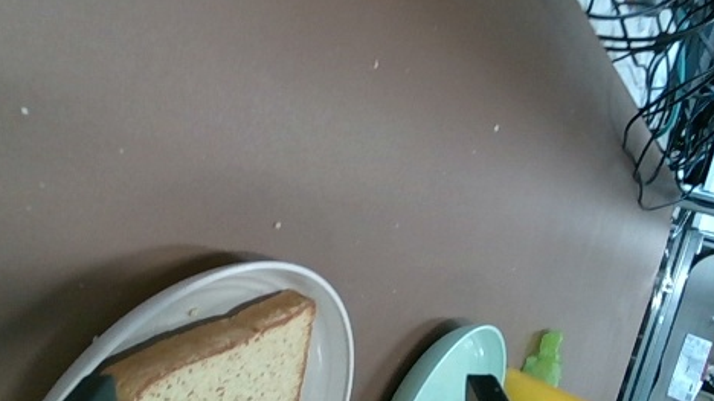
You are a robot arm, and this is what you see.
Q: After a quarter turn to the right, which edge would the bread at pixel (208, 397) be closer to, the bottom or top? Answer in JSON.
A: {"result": "top"}
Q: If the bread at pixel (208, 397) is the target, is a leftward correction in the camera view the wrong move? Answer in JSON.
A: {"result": "no"}
